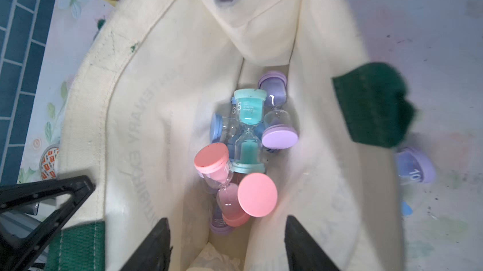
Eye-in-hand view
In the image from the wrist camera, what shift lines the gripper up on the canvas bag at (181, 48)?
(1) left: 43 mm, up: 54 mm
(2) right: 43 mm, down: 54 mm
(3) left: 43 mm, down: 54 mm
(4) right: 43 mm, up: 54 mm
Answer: (1)
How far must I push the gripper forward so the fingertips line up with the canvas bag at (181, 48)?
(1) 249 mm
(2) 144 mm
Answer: (2)
